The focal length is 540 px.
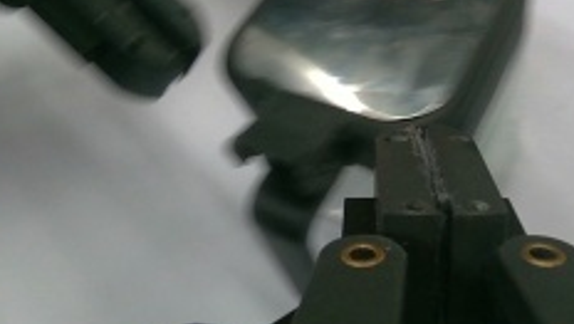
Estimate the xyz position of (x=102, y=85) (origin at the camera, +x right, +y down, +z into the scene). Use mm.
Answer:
(-97, -42, 309)

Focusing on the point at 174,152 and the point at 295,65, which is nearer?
the point at 295,65

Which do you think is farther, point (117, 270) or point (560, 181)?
point (117, 270)

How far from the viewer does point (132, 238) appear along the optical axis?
0.811ft

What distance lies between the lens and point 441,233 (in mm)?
75

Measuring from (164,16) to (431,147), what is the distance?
3.88 inches

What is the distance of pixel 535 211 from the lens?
0.615 ft

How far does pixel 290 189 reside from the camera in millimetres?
122

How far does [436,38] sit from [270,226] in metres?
0.059

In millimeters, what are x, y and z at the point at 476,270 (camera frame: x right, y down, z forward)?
(27, 16, 74)

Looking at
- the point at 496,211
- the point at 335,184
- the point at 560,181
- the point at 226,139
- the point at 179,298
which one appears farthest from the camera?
the point at 226,139

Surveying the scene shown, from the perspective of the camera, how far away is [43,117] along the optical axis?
0.311 metres

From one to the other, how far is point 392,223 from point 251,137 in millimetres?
48

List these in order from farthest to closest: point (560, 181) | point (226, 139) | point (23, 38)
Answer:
1. point (23, 38)
2. point (226, 139)
3. point (560, 181)

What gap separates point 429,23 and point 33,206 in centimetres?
22.2

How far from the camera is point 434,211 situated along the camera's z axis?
7.5 cm

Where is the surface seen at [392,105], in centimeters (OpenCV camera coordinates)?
(2.2, -1.2, 11.1)

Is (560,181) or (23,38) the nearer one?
(560,181)

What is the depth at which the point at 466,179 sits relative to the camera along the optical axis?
3.23 inches

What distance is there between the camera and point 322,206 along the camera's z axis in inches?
4.77

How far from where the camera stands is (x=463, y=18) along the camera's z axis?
12.4 centimetres

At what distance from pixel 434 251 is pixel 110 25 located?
11.4cm

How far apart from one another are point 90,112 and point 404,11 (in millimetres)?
214
